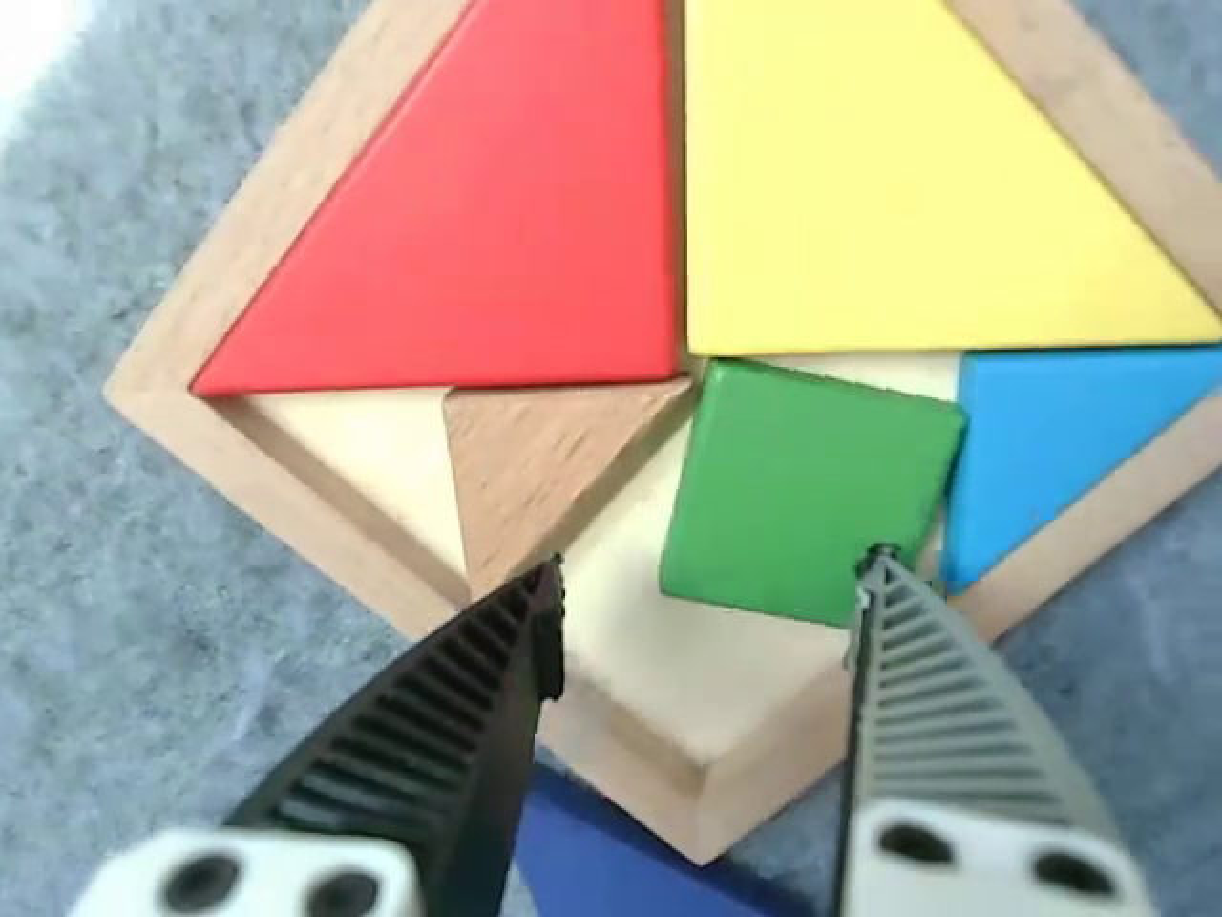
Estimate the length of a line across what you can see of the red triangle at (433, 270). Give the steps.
Physical size: about 4.4 cm
Edge pixels: (427, 67), (437, 384)
Size in pixels = sqrt((437 - 427)^2 + (384 - 67)^2) = 317 px
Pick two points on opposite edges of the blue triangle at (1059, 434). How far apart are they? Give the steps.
Physical size: about 2.5 cm
Edge pixels: (995, 354), (1097, 482)
Size in pixels = sqrt((1097 - 995)^2 + (482 - 354)^2) = 164 px
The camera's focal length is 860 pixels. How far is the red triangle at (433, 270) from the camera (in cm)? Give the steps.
Distance from the camera = focal length * physical size / size in pixels = 860 * 4.4 / 317 = 11.9 cm
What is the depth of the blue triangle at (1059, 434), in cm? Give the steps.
Distance from the camera = focal length * physical size / size in pixels = 860 * 2.5 / 164 = 13.1 cm
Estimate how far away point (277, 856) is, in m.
0.073
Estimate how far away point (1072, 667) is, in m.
0.142
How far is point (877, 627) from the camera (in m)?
0.108
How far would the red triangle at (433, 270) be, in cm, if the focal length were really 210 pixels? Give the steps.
Distance from the camera = focal length * physical size / size in pixels = 210 * 4.4 / 317 = 2.9 cm
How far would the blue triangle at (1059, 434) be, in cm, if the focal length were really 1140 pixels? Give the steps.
Distance from the camera = focal length * physical size / size in pixels = 1140 * 2.5 / 164 = 17.4 cm
